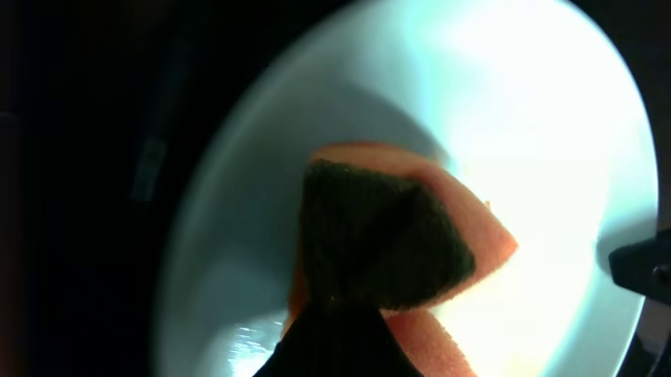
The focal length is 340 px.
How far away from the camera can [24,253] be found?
2.68 inches

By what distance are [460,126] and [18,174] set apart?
0.114m

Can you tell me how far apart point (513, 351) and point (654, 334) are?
12.7 cm

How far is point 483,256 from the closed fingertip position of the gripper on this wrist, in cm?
5.6

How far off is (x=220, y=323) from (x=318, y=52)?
0.240 feet

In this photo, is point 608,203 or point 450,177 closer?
point 450,177

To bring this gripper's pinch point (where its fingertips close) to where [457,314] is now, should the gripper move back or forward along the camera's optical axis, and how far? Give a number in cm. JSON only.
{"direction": "forward", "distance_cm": 3.1}

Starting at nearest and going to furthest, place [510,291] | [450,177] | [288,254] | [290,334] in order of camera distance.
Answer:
[290,334]
[288,254]
[450,177]
[510,291]

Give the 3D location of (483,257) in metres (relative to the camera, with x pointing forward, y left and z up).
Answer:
(0.116, -0.050, -0.023)

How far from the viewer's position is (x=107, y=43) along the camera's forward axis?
2.86 inches

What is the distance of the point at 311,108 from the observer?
0.088 m

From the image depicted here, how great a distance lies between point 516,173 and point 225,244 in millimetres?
105

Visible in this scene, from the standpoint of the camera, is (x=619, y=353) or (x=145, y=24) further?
(x=619, y=353)

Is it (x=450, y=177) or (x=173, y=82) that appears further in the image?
(x=450, y=177)

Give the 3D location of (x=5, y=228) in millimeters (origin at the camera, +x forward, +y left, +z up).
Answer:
(66, 65, -8)

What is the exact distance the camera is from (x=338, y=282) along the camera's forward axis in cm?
8.1

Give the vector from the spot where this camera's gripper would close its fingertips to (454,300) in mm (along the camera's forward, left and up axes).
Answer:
(28, -43, -7)

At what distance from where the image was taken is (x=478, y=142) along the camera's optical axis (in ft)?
0.383

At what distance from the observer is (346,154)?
91 mm

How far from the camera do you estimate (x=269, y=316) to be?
0.093 metres

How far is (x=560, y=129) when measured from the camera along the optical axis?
129mm

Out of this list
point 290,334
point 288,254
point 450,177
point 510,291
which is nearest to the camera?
point 290,334

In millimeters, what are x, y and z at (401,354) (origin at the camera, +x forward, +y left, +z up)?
(61, -11, -30)

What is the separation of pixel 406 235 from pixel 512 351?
9.2 centimetres

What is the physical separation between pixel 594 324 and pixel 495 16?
0.141 m

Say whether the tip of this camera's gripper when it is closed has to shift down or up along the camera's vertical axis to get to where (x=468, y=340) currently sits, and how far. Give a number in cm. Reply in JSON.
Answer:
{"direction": "down", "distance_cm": 2.5}

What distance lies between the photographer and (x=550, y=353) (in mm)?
148
